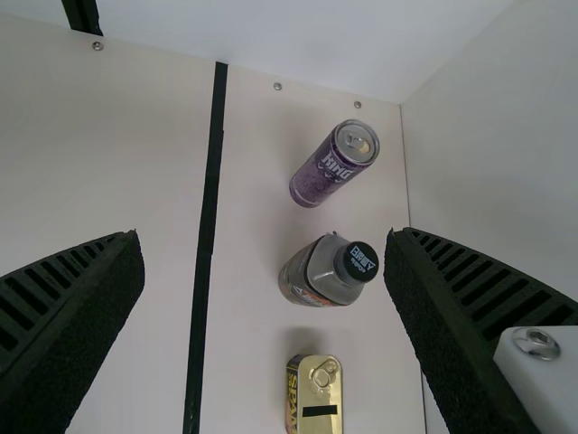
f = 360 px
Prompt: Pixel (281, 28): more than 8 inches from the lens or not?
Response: Yep

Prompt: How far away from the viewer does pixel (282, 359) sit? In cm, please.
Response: 44.1 centimetres

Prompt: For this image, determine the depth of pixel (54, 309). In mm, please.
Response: 72 millimetres

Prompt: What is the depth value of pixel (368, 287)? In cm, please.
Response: 50.7 centimetres

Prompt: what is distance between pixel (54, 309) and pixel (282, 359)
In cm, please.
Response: 40.3 centimetres

